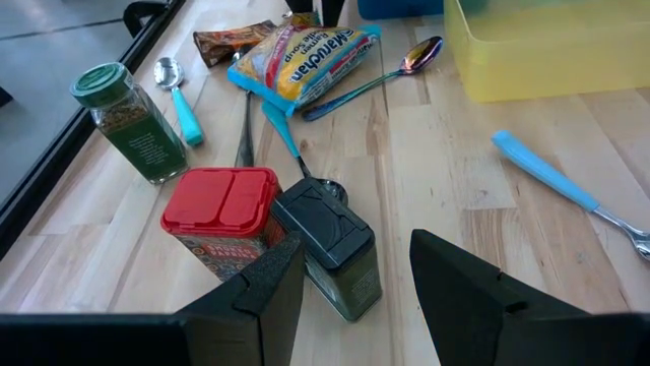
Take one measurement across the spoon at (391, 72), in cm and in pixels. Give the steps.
Real span: about 16.5 cm
Edges: (311, 120), (442, 43)
Span in the image = sqrt((442 - 311)^2 + (120 - 43)^2) = 152 px
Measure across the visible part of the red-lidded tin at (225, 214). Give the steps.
Real span: about 6.8 cm
Edges: (193, 252), (266, 169)
Span in the image = sqrt((266 - 193)^2 + (252 - 169)^2) = 111 px
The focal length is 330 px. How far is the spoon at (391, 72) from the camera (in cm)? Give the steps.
Distance = focal length * real span / span in the image = 330 * 16.5 / 152 = 35.8 cm
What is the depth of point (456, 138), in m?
0.295
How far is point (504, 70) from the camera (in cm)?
28.3
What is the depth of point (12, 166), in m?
1.933
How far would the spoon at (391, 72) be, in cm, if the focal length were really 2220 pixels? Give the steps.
Distance = focal length * real span / span in the image = 2220 * 16.5 / 152 = 241.0 cm
